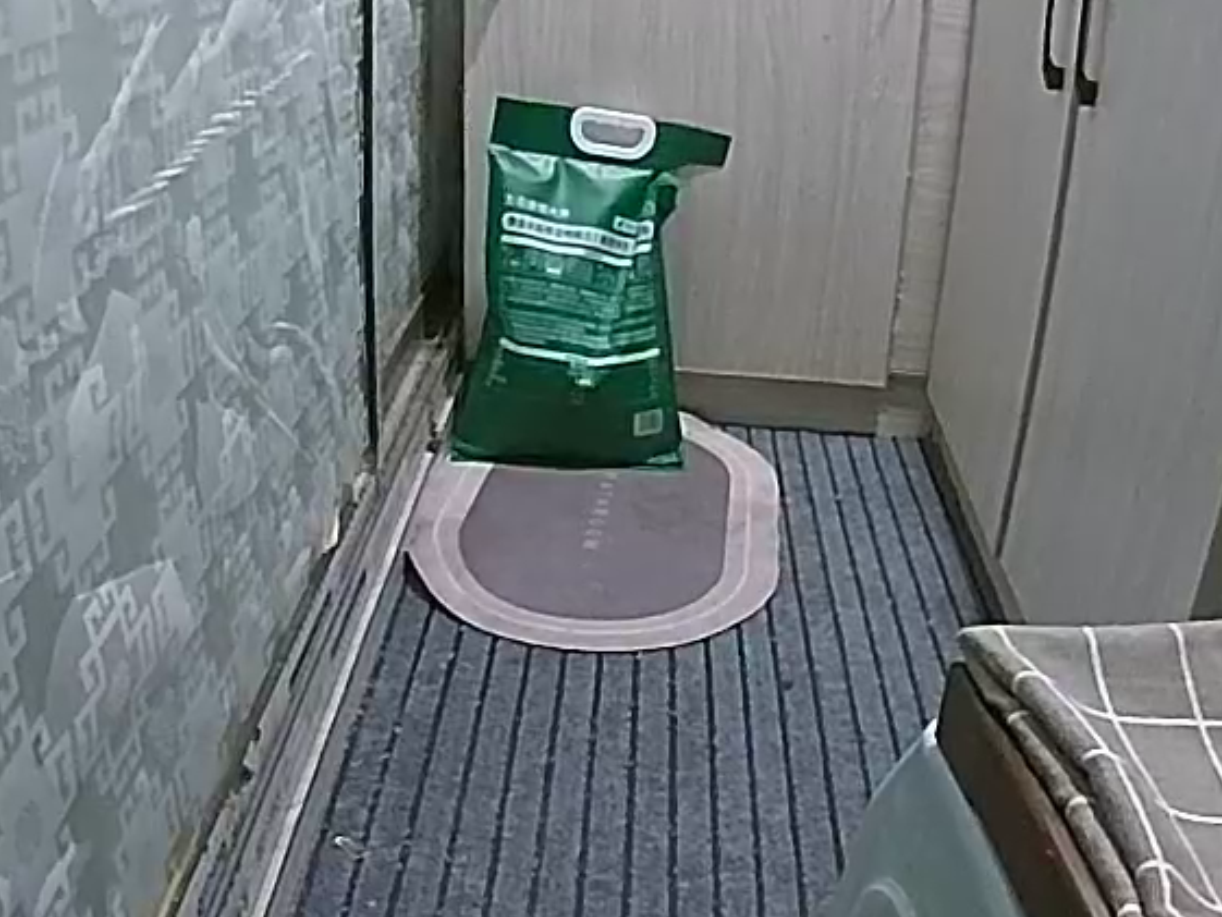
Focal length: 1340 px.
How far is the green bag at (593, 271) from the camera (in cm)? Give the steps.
True size ≈ 42.0 cm
Edge pixels: (569, 465), (613, 111)
Size in the image = √((613 − 569)² + (465 − 111)²) = 357 px
Depth = focal length × true size / size in the image = 1340 × 42.0 / 357 = 157.6 cm
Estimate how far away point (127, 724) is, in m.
0.662
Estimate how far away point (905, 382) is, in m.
1.657
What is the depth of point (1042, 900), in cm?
32.9
